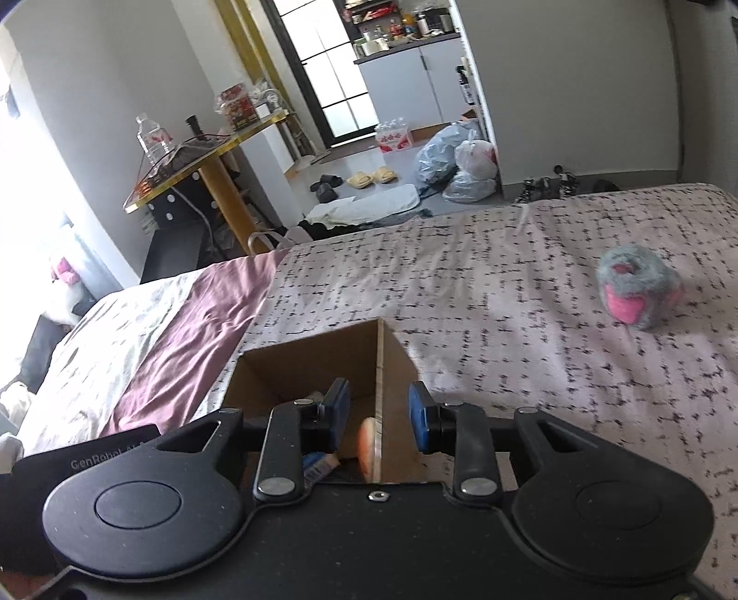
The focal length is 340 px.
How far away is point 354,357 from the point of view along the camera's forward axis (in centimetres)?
30.3

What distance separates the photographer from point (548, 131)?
1.172 metres

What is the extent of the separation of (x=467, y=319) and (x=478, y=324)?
0.051ft

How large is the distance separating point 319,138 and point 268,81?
0.790 meters

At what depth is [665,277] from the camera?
246 millimetres

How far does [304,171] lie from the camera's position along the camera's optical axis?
284.2 cm

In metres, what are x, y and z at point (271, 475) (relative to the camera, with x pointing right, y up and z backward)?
(-0.021, -0.034, -0.060)

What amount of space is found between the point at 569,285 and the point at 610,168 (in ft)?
4.237

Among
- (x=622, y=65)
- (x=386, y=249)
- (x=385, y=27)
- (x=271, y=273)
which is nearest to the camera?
(x=386, y=249)

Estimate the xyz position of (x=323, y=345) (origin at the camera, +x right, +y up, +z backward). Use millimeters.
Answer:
(-49, -36, -298)

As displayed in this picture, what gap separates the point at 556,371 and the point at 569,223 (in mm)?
261

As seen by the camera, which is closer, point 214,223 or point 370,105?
point 214,223

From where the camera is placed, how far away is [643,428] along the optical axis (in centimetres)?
20.8

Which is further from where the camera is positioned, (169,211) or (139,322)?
(169,211)

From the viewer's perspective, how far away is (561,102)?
3.503 ft

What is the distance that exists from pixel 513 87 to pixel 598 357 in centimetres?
125.3

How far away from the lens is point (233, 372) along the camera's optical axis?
0.295 metres

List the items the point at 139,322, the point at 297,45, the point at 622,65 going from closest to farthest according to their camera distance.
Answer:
the point at 139,322
the point at 622,65
the point at 297,45

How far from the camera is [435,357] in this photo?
1.163 feet

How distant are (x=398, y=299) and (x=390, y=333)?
0.561 feet

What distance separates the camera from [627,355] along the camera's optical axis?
0.269 meters

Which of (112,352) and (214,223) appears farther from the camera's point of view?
(214,223)

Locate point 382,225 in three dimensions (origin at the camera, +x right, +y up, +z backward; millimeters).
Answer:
(17, 361, -1562)
